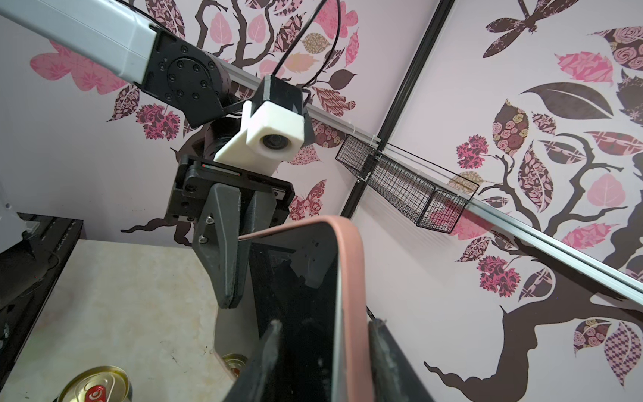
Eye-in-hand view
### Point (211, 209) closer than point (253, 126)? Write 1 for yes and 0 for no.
0

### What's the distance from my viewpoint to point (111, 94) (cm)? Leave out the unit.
53.7

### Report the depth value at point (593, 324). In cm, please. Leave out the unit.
43.9

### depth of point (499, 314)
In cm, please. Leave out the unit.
54.9

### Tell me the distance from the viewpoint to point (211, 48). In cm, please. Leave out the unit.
56.7

